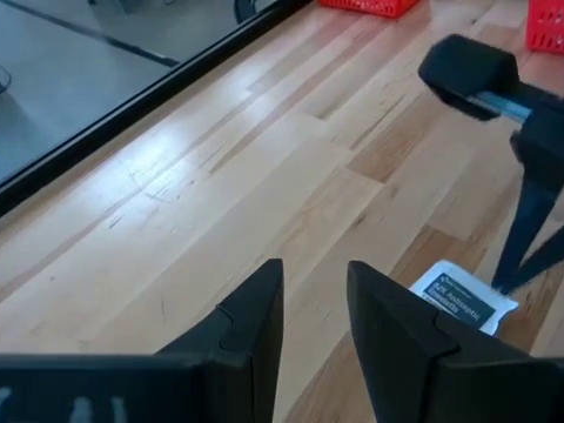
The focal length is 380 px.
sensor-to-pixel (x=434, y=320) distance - 7.0 centimetres
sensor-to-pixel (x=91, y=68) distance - 260.6 centimetres
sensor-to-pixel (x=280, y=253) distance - 27.8 centimetres
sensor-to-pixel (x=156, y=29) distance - 290.7 centimetres
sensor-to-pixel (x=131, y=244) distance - 30.6 centimetres
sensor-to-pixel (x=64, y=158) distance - 38.5 centimetres
